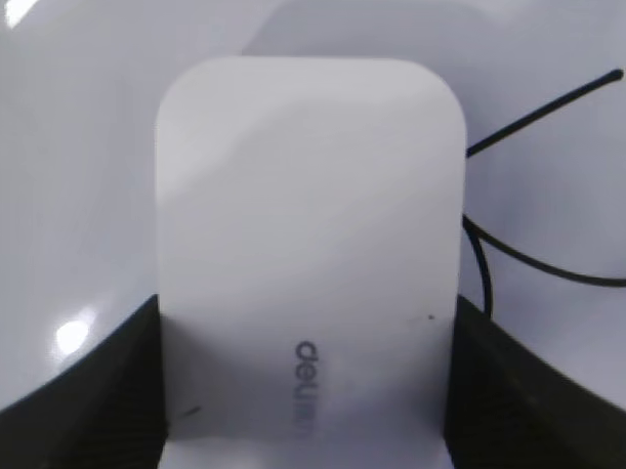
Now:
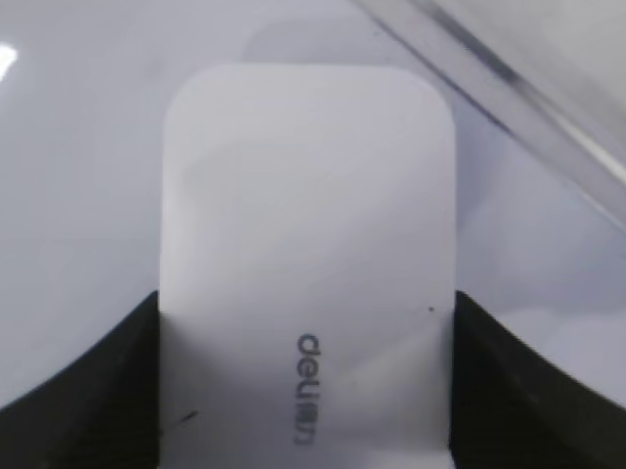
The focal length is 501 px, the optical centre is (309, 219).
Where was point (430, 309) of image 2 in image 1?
moved
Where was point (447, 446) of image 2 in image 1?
moved
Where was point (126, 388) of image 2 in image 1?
on the gripper
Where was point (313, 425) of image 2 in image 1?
moved
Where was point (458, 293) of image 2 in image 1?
on the gripper
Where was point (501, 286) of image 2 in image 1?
out of view
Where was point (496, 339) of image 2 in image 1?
on the gripper
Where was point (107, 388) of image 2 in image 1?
on the gripper
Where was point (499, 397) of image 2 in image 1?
on the gripper
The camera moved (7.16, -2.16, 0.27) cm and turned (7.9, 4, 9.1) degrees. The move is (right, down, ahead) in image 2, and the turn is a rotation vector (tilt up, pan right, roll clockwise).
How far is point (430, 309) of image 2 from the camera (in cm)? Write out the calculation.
In image 1: it moved, so can't triangulate
Estimated depth ~ 10.6 cm
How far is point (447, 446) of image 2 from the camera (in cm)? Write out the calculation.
In image 1: it moved, so can't triangulate
Estimated depth ~ 10.7 cm
